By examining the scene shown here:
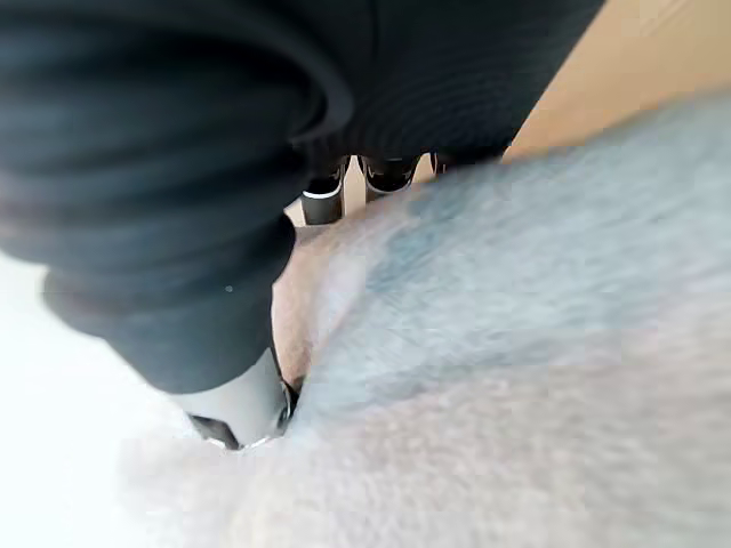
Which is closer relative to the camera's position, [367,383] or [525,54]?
[525,54]

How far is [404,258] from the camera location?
0.097 m

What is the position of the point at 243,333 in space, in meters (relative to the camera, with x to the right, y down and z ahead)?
(-0.025, 0.010, 0.074)

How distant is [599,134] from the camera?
0.268 feet

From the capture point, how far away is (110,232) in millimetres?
48

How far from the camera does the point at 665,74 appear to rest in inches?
6.97

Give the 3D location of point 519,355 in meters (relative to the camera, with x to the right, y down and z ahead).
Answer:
(0.033, 0.014, 0.071)

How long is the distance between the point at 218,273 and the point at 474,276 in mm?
56

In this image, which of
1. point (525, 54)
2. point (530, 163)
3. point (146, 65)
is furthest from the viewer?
point (530, 163)

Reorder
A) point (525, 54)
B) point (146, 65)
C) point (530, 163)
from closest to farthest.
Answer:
point (146, 65) → point (525, 54) → point (530, 163)

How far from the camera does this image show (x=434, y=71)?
0.060 m

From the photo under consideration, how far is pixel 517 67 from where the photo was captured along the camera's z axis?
0.215 feet

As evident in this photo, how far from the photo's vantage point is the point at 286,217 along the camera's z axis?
69mm

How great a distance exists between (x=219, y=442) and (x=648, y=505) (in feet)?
0.332

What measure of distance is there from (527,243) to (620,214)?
0.058 ft

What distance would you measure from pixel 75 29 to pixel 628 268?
0.087 m

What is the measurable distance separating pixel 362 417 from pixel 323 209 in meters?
0.092

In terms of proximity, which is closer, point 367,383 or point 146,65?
point 146,65

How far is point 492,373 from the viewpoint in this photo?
2.88 inches

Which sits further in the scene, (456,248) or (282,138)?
(456,248)

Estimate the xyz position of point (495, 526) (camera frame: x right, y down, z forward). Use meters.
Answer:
(0.025, 0.044, 0.063)

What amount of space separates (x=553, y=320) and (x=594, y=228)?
0.069 ft

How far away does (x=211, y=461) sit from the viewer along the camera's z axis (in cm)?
12.5
